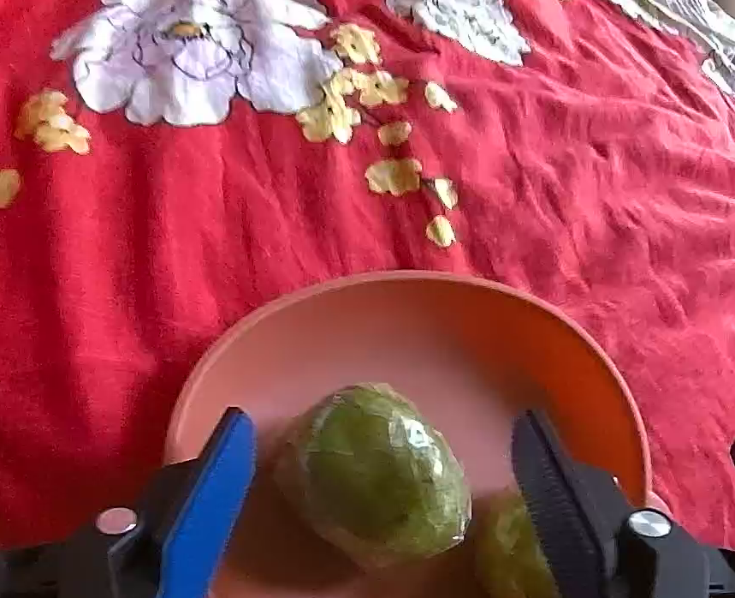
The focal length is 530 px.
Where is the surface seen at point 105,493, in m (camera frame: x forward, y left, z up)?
(0.127, 0.073, -0.054)

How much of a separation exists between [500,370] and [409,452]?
0.068m

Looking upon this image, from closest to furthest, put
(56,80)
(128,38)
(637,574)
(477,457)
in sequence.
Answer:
(637,574)
(477,457)
(56,80)
(128,38)

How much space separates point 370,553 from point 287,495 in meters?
0.027

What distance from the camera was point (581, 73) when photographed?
0.330m

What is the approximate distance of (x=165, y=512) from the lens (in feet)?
0.257

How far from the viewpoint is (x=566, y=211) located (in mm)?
236

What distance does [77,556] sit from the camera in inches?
2.55

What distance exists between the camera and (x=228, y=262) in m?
0.179

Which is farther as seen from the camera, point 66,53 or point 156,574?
point 66,53

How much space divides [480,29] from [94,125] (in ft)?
0.817

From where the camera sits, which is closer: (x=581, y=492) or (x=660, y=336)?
(x=581, y=492)

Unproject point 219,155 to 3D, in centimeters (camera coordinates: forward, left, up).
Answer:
(19.9, 5.9, 5.7)

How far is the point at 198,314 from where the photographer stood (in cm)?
16.4

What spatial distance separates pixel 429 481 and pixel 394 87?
19.2cm

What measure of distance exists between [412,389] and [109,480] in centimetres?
9.9

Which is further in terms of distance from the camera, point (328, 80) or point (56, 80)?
point (328, 80)

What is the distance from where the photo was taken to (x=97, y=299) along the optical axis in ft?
0.494

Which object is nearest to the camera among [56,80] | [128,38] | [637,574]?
[637,574]

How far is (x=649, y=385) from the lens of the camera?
197 millimetres

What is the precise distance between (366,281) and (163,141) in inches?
3.96

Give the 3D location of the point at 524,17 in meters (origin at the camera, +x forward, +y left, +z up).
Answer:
(0.340, -0.116, 0.209)

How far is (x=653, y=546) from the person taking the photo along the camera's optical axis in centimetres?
6.6
